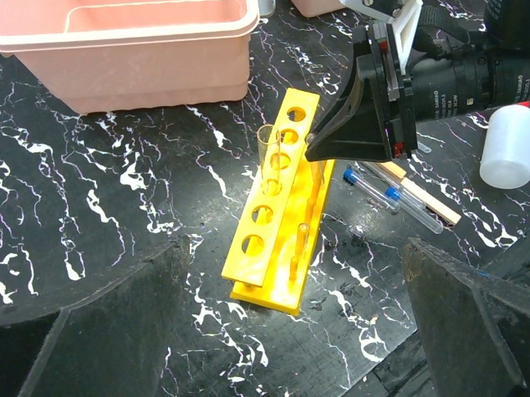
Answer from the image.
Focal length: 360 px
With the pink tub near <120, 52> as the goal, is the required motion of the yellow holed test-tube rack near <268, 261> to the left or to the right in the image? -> Left
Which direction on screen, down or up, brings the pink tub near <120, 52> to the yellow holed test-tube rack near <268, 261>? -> Down
